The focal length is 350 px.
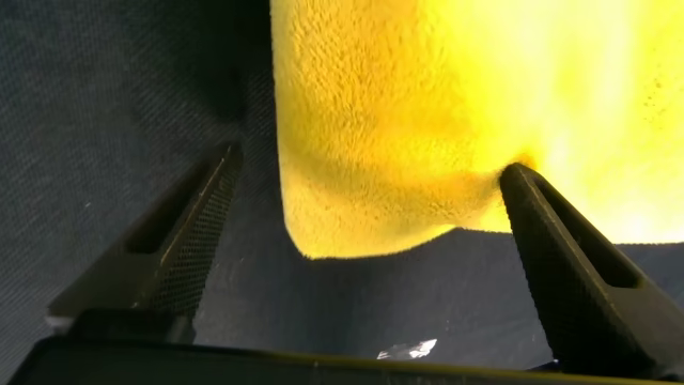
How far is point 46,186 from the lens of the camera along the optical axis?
11.4cm

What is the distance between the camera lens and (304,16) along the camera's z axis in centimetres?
9.2

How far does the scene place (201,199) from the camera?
9.3 cm

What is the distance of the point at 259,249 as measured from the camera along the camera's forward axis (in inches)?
6.41

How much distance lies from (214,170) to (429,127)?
6.8 cm

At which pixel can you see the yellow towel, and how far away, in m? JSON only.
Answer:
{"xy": [449, 107], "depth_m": 0.108}

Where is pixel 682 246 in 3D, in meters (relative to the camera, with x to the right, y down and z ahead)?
(0.417, 0.067, 0.412)

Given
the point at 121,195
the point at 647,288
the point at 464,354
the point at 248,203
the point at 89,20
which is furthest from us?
the point at 464,354

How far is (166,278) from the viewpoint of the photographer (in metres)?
0.072

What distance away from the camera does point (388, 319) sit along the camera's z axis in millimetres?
237

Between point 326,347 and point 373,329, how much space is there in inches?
1.38

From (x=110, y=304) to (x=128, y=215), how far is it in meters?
0.077

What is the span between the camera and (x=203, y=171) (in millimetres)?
102

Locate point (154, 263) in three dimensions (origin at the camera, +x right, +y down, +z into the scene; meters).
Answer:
(-0.038, 0.015, 0.072)

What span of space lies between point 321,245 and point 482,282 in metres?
0.182

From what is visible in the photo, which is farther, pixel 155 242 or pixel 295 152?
pixel 295 152

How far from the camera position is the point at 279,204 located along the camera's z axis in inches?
6.10

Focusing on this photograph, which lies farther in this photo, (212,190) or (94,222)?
(94,222)
